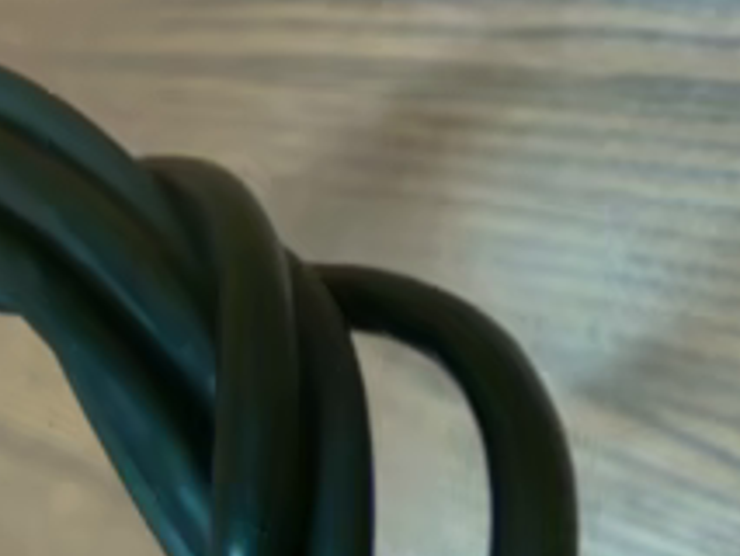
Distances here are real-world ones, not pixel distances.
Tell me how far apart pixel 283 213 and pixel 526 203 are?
0.231 feet

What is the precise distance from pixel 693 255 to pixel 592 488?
0.222 ft

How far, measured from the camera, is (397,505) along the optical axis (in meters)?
0.32

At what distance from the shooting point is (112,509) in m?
0.36

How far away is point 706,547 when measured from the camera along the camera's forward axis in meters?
0.29

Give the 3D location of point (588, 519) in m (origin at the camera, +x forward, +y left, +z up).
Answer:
(0.302, -0.060, -0.066)

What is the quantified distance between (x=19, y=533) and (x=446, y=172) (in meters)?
0.19

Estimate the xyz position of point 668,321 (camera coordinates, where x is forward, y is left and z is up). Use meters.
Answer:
(0.289, -0.077, -0.011)

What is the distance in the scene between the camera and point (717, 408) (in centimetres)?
28.7

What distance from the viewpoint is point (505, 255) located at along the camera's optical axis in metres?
0.30

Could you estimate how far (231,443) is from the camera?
74mm

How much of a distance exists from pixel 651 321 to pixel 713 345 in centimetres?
1.7

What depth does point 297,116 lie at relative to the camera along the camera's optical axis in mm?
320

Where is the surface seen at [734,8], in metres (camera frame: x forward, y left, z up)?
(0.277, -0.088, 0.064)

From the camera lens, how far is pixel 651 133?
28.7 centimetres

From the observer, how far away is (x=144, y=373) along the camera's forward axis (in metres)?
0.08
